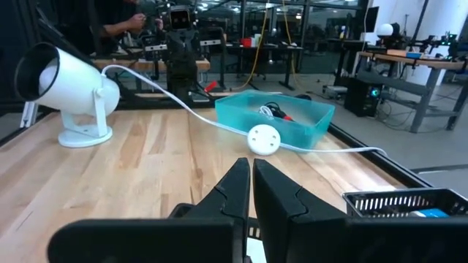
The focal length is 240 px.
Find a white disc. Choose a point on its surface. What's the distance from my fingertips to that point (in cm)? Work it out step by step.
Where the fingertips would meet: pixel (256, 171), depth: about 10.9 cm
White disc: pixel (264, 139), depth: about 49.2 cm
Ahead = object depth - fingertip depth = 49.2 - 10.9 = 38.3 cm
Right of the fingertips: about 5.4 cm
Down from the fingertips: about 0.0 cm
Distance = sqrt(ahead^2 + right^2 + down^2) = sqrt(38.3^2 + 5.4^2 + 0.0^2) = 38.7 cm
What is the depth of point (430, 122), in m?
3.225
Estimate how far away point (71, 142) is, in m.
0.482
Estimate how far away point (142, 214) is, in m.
0.318
